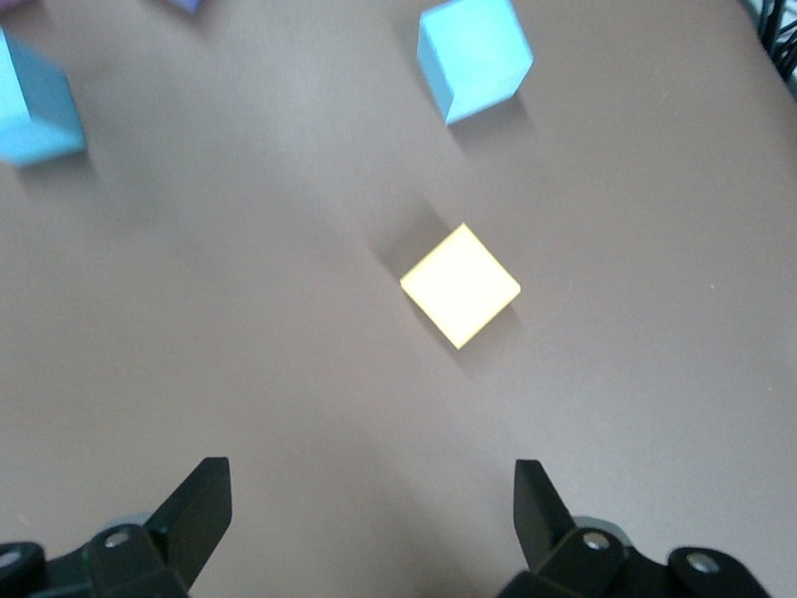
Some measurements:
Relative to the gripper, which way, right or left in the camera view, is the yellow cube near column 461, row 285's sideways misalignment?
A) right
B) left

A

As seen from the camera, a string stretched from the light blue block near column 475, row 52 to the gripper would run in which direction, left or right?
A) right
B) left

B

